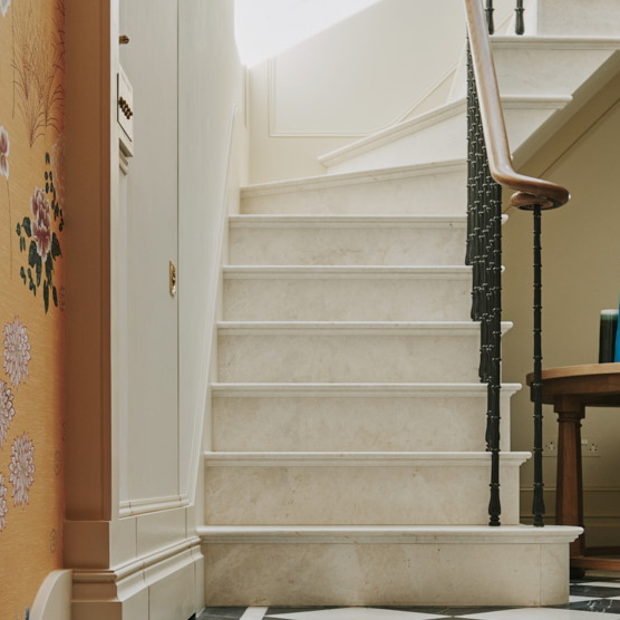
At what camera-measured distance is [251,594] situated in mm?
2467

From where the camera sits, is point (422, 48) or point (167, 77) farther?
point (422, 48)

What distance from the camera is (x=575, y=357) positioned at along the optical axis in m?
3.90

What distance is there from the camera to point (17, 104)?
141cm

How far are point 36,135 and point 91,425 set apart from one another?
0.45 metres

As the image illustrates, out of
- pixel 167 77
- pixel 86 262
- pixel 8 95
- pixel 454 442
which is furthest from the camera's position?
pixel 454 442

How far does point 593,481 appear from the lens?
12.4 ft

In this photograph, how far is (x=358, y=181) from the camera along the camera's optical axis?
12.8 ft

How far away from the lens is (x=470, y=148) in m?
3.17

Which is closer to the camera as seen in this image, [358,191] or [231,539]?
[231,539]

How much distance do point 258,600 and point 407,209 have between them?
1.81 metres

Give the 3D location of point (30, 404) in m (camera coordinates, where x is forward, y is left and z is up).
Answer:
(1.43, 0.39, -0.13)

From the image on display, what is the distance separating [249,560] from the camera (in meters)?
2.48

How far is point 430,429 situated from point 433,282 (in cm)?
62

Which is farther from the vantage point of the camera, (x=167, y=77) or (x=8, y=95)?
(x=167, y=77)

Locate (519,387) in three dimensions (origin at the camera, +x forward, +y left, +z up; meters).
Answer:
(2.77, -0.57, -0.21)

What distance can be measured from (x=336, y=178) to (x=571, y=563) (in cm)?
167

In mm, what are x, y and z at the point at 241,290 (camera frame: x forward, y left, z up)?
(3373, 222, 62)

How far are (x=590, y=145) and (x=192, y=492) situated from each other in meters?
2.31

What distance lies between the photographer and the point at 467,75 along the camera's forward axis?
3.22m

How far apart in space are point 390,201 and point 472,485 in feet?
4.87

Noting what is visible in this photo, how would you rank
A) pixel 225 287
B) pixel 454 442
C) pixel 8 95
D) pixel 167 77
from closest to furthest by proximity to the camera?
pixel 8 95 → pixel 167 77 → pixel 454 442 → pixel 225 287

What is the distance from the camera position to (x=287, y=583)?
8.08 ft
